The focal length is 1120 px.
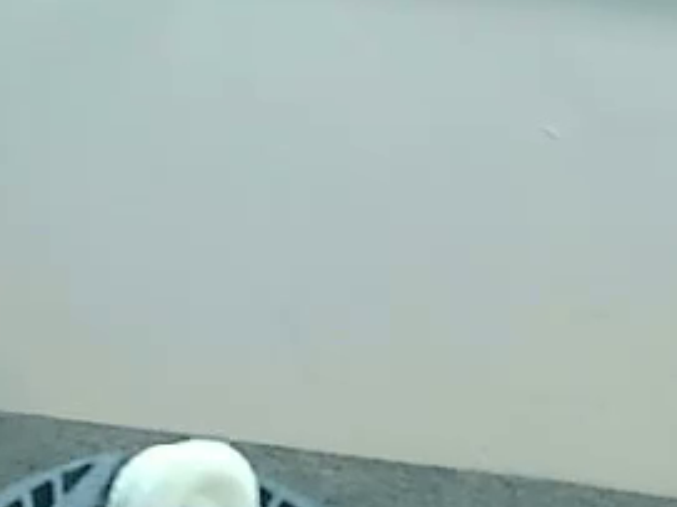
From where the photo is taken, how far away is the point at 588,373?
48.9 centimetres

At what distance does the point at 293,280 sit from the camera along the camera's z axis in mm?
460

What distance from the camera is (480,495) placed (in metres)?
0.421

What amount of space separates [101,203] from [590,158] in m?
0.191

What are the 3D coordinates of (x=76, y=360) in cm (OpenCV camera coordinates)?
(-11.0, 4.5, 46.7)

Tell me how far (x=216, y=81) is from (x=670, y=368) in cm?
22.9

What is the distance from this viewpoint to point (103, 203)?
0.437m

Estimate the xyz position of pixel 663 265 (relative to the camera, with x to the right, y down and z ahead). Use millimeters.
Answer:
(132, 5, 469)

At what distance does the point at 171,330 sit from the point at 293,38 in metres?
0.136

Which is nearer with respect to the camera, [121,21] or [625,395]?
[121,21]

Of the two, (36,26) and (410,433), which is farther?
(410,433)

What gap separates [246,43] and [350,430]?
0.180 meters

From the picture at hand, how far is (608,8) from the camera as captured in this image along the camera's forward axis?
41.1 centimetres

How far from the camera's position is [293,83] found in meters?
0.419

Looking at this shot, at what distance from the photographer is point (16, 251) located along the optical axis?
44.4 cm

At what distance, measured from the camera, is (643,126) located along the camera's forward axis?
43.7 cm

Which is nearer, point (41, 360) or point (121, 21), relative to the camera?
point (121, 21)

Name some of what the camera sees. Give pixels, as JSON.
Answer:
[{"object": "white bead", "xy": [186, 498]}]
